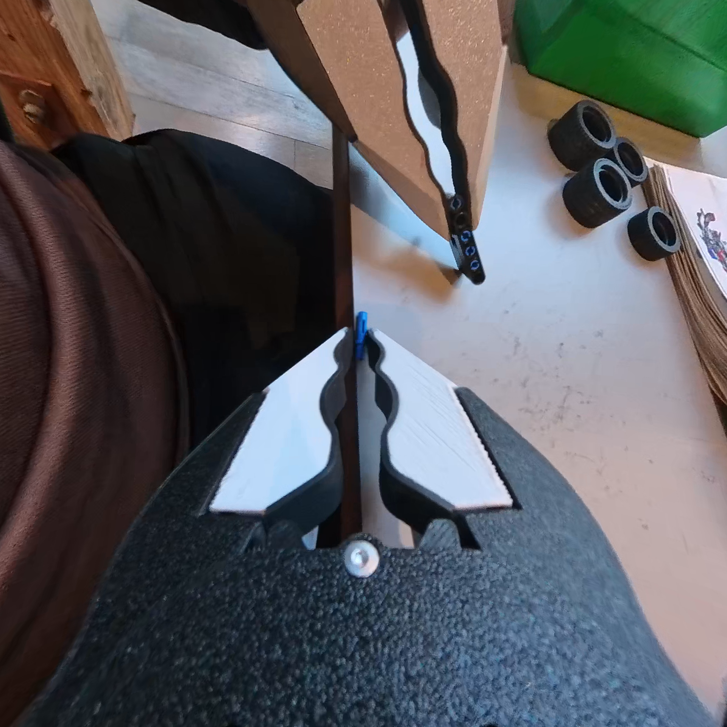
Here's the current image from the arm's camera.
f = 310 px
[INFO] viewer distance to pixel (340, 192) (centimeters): 17
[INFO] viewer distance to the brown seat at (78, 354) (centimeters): 11
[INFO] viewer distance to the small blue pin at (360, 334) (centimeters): 15
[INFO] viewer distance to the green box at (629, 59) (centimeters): 24
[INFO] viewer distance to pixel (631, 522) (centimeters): 19
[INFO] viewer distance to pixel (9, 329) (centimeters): 10
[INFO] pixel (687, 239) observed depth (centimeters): 26
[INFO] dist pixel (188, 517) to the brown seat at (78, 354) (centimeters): 9
